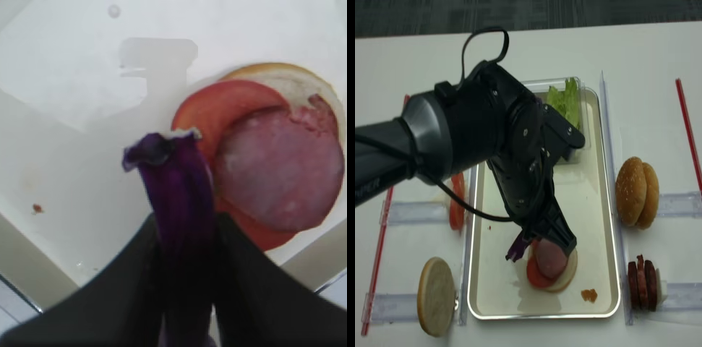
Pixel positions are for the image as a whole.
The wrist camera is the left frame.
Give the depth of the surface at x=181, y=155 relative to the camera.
About 10.0 centimeters.

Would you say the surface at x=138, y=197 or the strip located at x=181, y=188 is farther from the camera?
The surface at x=138, y=197.

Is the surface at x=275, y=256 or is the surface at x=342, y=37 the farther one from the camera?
The surface at x=275, y=256.

